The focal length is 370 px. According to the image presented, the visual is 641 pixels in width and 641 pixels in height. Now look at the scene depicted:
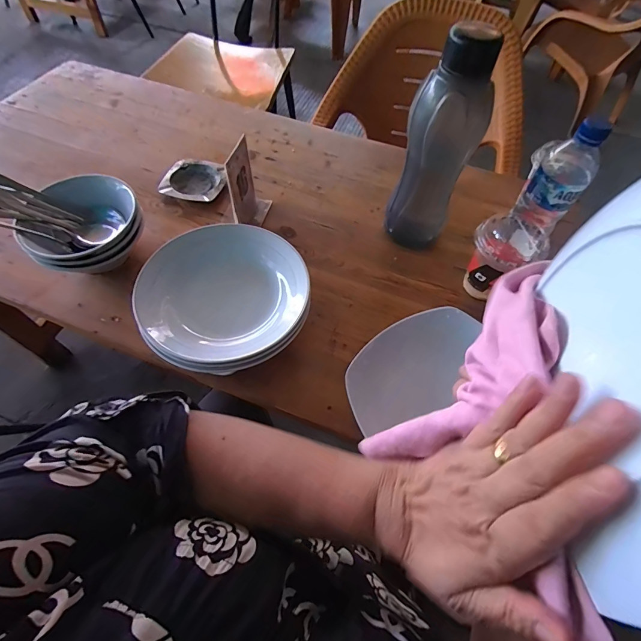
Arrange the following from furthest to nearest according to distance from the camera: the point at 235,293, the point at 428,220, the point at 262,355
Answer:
the point at 428,220, the point at 235,293, the point at 262,355

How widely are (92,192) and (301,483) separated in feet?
1.661

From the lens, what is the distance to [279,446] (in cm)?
28.4

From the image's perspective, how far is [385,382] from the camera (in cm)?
46.9

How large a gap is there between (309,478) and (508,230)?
1.495 ft

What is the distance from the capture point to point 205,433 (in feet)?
0.912

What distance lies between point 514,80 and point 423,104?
0.678m

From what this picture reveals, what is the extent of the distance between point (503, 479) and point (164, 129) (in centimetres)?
82.0

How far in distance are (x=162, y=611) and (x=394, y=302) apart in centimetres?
45.6

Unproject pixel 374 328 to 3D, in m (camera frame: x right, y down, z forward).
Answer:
(0.079, 0.011, 0.535)

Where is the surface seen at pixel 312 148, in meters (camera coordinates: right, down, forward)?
(-0.015, -0.348, 0.740)

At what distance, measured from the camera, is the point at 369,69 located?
1.006 m

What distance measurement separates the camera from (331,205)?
0.658 m

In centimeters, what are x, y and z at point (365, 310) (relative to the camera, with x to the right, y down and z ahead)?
(6.7, -1.5, 54.5)

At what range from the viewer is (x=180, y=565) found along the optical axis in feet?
0.705

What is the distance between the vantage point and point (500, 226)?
0.506m

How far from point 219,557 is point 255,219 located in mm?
512

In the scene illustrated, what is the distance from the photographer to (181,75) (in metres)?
1.188

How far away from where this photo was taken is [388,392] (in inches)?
18.17

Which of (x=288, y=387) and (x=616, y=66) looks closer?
(x=288, y=387)

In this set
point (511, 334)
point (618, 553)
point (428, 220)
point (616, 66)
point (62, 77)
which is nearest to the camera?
point (618, 553)

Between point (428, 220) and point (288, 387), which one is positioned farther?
point (428, 220)

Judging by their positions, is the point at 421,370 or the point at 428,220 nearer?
the point at 421,370
